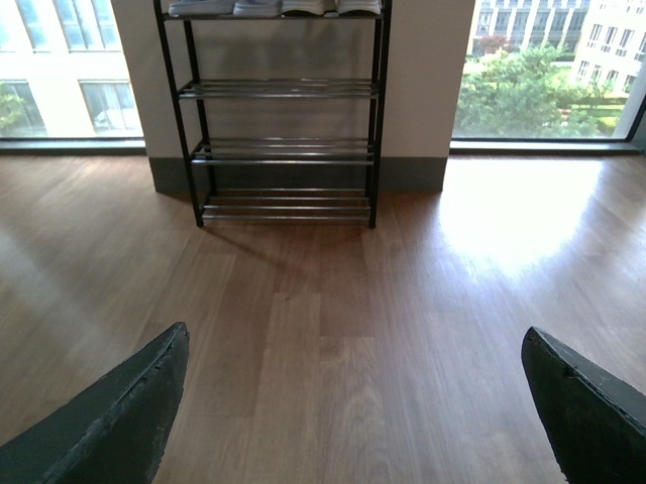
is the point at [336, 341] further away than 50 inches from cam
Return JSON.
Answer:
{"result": false}
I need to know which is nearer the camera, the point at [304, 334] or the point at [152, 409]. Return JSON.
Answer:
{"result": "point at [152, 409]"}
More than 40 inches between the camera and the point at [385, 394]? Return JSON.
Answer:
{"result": false}
